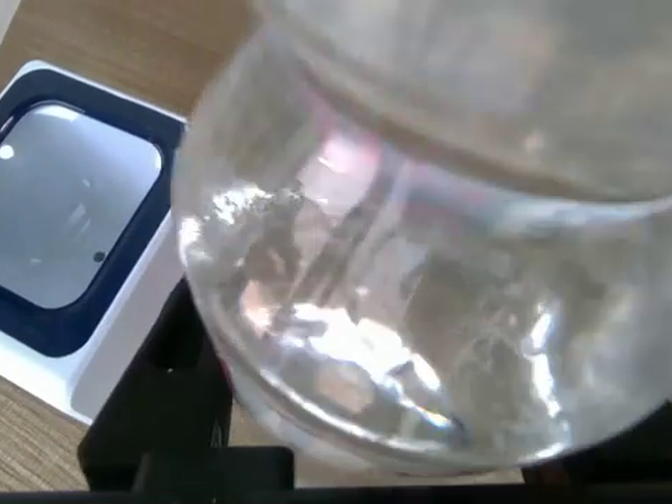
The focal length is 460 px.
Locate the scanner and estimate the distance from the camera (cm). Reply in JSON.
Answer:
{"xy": [23, 238], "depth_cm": 14.9}

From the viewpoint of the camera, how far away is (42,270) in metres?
0.14

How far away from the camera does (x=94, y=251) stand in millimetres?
146

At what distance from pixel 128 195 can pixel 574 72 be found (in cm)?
23.7

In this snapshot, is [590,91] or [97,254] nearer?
[97,254]

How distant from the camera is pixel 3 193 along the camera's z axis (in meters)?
0.15

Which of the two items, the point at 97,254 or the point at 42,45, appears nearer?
the point at 97,254

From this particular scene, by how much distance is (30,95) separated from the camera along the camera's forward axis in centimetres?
16.6

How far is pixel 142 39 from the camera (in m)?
0.28

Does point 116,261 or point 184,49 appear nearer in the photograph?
point 116,261

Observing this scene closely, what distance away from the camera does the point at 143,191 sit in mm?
153

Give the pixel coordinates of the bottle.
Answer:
(457, 280)

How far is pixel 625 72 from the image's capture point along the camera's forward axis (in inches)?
10.20

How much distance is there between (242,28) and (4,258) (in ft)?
0.67

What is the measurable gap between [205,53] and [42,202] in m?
0.16

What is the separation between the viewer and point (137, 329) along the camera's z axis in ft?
0.49

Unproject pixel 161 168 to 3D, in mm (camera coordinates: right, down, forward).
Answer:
(-60, -29, 155)

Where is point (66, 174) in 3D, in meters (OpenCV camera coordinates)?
(-0.095, -0.027, 0.157)

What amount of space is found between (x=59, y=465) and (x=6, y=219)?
99 millimetres
